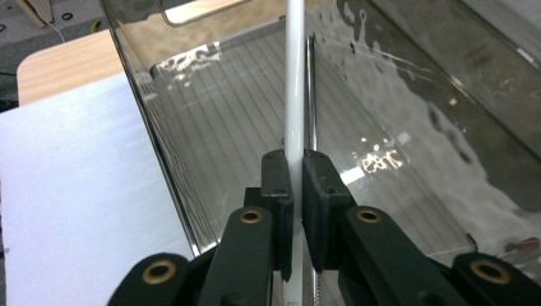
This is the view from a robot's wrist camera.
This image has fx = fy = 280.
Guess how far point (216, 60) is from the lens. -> 25.1 cm
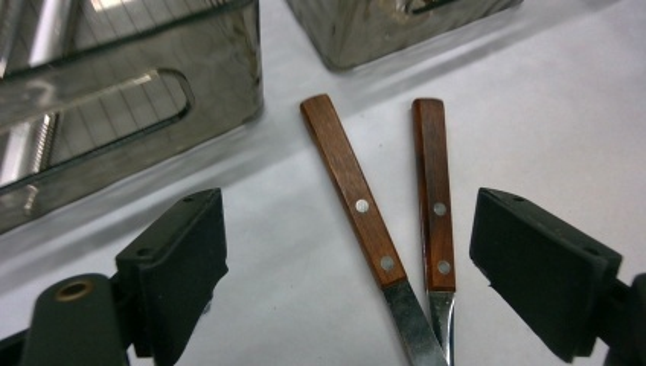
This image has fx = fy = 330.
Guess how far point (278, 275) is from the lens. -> 14.6 cm
